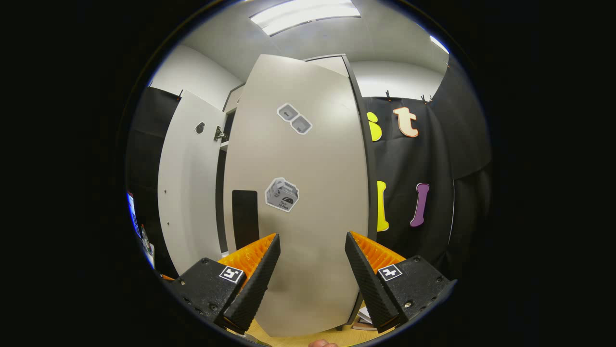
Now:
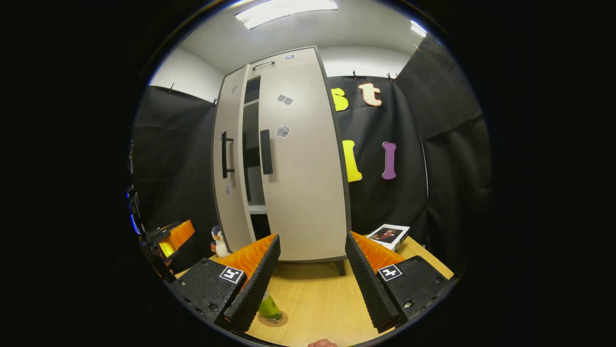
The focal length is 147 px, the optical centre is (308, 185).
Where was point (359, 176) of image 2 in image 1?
[386, 226]
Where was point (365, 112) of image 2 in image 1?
[400, 144]
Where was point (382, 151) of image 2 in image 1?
[415, 194]
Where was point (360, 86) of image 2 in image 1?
[395, 111]
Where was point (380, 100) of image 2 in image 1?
[417, 129]
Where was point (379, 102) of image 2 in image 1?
[416, 132]
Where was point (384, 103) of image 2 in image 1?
[420, 133]
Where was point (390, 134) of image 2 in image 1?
[424, 172]
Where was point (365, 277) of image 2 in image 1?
on the gripper
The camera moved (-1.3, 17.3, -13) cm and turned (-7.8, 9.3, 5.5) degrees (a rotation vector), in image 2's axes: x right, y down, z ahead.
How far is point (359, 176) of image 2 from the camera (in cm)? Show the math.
Match in image 1: (386, 226)
Lens distortion: too large to triangulate
Depth ≈ 88.8 cm
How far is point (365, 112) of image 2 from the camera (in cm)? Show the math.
Match in image 1: (400, 144)
Lens distortion: too large to triangulate
Depth ≈ 82.6 cm
